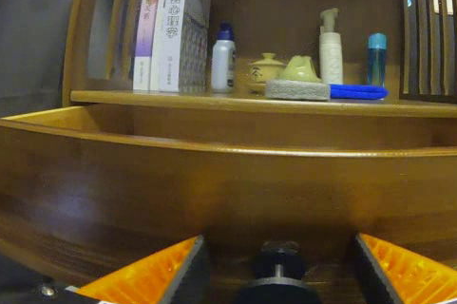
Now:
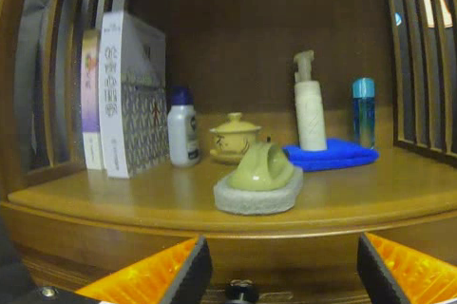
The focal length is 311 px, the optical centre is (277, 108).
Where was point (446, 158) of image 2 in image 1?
[442, 96]
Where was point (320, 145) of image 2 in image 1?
[339, 82]
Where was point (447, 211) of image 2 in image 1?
[443, 110]
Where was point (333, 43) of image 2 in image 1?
[351, 9]
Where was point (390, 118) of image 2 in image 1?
[397, 75]
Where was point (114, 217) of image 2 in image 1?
[181, 97]
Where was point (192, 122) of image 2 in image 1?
[232, 55]
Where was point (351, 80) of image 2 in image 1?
[366, 35]
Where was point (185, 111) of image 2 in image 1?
[228, 45]
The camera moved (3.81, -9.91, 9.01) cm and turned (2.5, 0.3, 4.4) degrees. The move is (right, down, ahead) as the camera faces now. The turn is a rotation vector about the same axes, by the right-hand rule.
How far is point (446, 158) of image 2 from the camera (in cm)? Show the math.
Match in image 1: (442, 96)
Lens distortion: too large to triangulate
Depth by eye ≈ 37.1 cm
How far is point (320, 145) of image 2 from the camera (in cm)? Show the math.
Match in image 1: (339, 82)
Lens distortion: too large to triangulate
Depth by eye ≈ 48.0 cm
